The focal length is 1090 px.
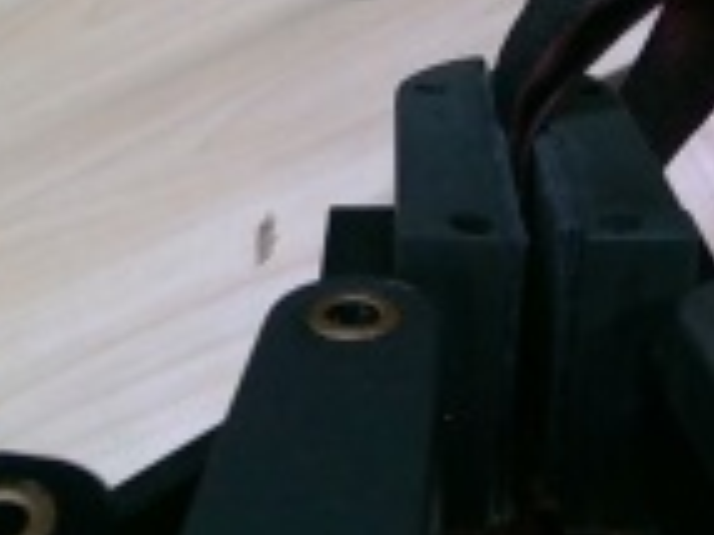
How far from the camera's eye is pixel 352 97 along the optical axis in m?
0.34

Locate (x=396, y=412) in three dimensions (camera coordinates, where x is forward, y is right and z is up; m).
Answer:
(0.069, 0.003, -0.009)

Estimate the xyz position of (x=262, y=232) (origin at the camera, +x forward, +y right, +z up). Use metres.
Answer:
(0.326, -0.028, 0.011)

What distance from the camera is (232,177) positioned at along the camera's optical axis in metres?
0.34

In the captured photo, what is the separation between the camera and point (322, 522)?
60mm

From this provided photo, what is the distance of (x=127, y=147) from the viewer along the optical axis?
34.9 cm

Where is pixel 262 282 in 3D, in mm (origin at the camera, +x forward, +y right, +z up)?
(319, -27, -4)

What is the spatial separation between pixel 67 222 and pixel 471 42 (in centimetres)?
13.8

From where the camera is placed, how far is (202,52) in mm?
357

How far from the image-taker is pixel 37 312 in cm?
33.2

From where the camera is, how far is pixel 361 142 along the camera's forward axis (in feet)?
1.08

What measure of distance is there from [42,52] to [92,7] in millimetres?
23

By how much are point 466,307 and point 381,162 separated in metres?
0.24

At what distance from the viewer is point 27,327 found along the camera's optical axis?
33.0cm

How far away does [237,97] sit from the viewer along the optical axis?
34.7 centimetres

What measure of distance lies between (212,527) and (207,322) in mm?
261
